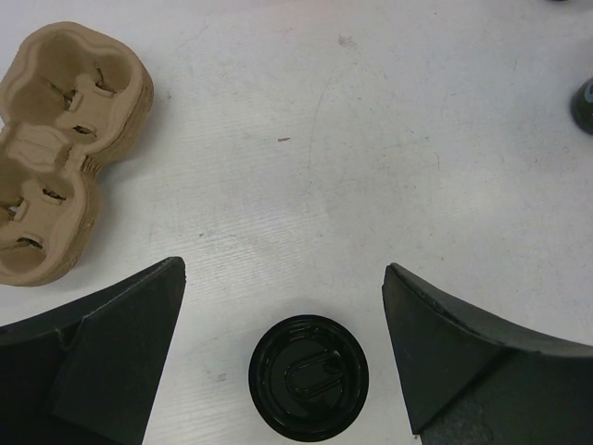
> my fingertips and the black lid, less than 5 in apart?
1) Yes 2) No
2
